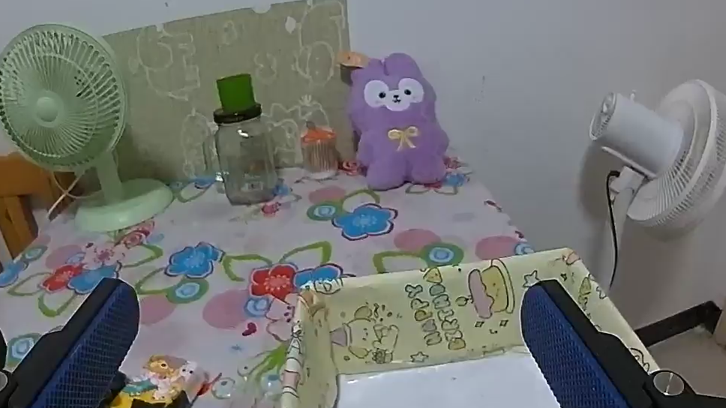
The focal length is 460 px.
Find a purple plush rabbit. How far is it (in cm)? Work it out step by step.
Position in the image: (392, 103)
Endpoints: (355, 129), (434, 114)
Apparent span = sqrt((434 - 355)^2 + (129 - 114)^2) = 80 px
Actual span: about 12.1 cm
Distance from the camera = focal length * actual span / apparent span = 460 * 12.1 / 80 = 69.6 cm
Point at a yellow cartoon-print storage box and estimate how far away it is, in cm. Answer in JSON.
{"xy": [434, 316], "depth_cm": 30.2}
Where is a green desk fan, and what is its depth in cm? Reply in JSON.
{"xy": [59, 100], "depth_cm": 53.5}
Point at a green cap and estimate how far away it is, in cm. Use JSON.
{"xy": [234, 89], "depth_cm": 64.3}
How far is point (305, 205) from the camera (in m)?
0.658
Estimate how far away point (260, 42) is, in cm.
75.0
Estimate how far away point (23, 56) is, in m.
0.518
